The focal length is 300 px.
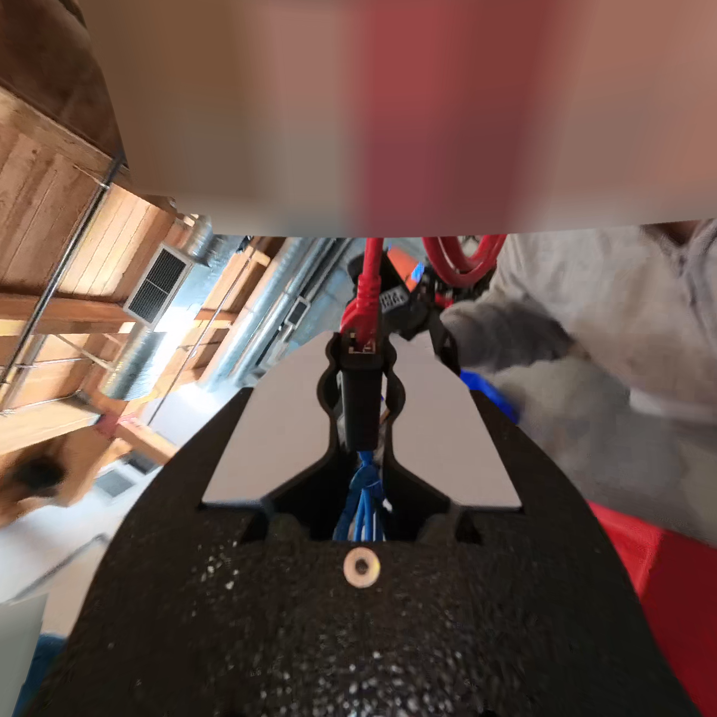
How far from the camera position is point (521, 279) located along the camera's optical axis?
0.358 meters

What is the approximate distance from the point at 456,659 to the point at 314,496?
39mm

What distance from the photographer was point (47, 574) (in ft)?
9.904

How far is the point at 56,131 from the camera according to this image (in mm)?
1627

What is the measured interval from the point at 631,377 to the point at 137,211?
3596mm

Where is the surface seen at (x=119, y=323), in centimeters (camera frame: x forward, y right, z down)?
(283.0, -224.7, -33.2)

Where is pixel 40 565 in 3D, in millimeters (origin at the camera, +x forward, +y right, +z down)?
(3042, -3219, 2090)

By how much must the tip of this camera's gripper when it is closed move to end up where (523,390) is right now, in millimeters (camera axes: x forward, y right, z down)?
(465, 333, 74)

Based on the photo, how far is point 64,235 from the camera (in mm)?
2311

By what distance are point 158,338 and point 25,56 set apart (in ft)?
6.018

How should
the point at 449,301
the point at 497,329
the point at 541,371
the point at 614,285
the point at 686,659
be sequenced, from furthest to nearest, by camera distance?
the point at 449,301 > the point at 541,371 > the point at 497,329 > the point at 614,285 > the point at 686,659

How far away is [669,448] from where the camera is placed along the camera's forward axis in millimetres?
302

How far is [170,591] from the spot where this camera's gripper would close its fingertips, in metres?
0.111

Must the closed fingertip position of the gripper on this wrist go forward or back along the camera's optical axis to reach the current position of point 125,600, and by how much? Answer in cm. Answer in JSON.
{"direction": "back", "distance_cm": 9.5}

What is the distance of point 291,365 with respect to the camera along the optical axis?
0.341 feet

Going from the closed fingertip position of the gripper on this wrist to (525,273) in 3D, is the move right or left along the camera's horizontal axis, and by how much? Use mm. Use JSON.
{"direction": "right", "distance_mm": 189}

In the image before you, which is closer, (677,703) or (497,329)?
(677,703)

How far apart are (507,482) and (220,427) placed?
0.235 feet

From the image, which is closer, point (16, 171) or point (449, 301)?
point (16, 171)

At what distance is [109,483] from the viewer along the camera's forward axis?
4.170 m

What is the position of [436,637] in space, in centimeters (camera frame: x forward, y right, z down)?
(4.2, 1.1, 3.9)

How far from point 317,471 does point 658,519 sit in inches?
14.51

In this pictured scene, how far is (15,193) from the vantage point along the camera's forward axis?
191.1 centimetres

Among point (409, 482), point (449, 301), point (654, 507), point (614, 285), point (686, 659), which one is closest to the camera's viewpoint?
point (409, 482)

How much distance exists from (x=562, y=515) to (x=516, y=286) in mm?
375

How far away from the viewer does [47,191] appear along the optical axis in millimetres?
2052

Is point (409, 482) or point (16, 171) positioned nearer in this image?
point (409, 482)
